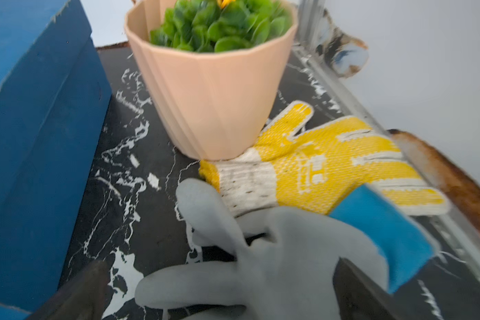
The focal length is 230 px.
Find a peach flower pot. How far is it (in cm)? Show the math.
Position in the image: (213, 92)
Edges: (138, 66), (279, 80)
Apparent size = sqrt((279 - 138)^2 + (80 - 66)^2) = 142 px
Real size: about 10.8 cm
Depth = focal length * real size / apparent size = 230 * 10.8 / 142 = 17.5 cm
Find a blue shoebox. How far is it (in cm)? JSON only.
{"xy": [5, 85], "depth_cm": 13.6}
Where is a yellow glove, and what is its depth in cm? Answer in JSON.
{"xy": [302, 171], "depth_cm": 21.1}
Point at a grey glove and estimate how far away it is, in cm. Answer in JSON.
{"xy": [273, 288], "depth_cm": 14.4}
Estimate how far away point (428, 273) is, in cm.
17.1
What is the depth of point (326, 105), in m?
0.296
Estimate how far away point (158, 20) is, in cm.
21.6
